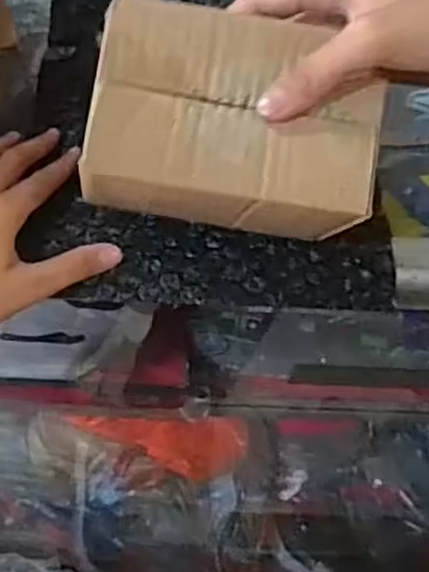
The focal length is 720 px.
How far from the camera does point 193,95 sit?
1.078ft

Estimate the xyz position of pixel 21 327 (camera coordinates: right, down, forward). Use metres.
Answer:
(-0.149, 0.032, 0.540)

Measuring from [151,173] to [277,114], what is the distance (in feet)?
0.202

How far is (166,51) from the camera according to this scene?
0.326 meters

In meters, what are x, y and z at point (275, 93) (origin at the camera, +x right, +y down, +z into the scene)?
(0.026, -0.086, 0.329)

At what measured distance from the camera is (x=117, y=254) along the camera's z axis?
402 millimetres

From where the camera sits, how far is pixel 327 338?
55.1 centimetres

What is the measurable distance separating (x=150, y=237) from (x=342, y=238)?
10.7 cm

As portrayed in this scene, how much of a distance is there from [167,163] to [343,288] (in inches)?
5.65

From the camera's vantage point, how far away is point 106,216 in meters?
0.425

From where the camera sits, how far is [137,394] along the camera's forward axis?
1.808 feet

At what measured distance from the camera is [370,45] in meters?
0.312

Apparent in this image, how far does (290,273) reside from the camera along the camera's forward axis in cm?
41.9

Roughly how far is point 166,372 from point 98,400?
57mm

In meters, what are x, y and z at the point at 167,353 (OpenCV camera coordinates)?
(-0.037, 0.049, 0.535)

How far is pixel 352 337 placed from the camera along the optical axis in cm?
54.8

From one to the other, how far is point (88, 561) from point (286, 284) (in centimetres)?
76.4

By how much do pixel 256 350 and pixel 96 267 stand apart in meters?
0.181
